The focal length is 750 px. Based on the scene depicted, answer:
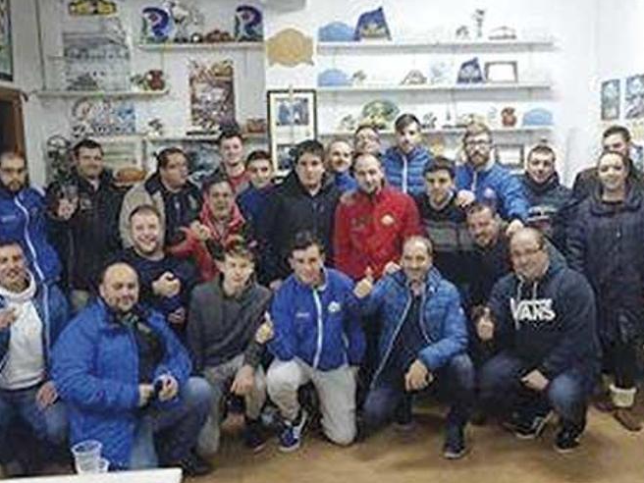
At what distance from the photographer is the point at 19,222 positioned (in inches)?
146

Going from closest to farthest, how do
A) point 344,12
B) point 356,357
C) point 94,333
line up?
point 94,333
point 356,357
point 344,12

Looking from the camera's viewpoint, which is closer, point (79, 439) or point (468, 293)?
point (79, 439)

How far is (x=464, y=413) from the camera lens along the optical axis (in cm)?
346

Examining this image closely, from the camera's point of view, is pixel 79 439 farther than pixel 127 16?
No

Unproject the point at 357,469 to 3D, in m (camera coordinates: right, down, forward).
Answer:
(0.16, 1.00, 3.29)

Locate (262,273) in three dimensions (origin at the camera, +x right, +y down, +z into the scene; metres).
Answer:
(-0.31, 0.16, 3.91)

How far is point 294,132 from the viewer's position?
17.3 feet

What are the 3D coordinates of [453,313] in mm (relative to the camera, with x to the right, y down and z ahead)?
(615, 338, 3513)

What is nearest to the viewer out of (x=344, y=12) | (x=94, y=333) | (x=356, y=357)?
(x=94, y=333)

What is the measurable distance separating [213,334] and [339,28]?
264cm

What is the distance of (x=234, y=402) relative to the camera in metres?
3.82

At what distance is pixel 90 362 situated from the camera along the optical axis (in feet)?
9.82

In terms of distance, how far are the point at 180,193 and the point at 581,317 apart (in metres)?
2.06

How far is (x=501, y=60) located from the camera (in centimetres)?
532

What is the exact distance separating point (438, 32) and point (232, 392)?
304cm

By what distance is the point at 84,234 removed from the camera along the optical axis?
12.9 ft

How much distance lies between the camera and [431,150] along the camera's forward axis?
528 centimetres

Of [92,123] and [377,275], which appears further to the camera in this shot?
[92,123]

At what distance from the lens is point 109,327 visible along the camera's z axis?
3.00 metres

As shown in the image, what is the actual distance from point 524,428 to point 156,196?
2.15 meters

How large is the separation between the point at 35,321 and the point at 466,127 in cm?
311

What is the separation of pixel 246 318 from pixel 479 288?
118 centimetres
